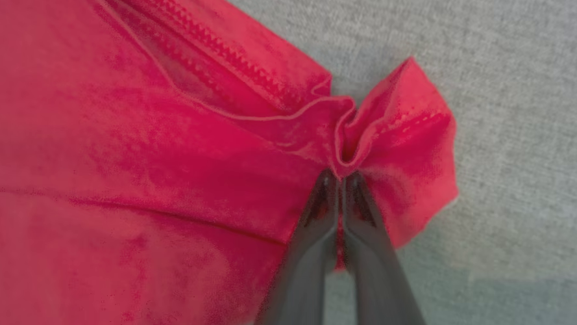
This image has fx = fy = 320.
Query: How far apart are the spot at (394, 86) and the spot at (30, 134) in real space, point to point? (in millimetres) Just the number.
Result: 118
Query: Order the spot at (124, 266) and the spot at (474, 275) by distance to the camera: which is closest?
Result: spot at (474, 275)
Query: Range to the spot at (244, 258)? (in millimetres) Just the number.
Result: 105
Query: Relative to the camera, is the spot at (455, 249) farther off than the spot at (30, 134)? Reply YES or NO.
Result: NO.
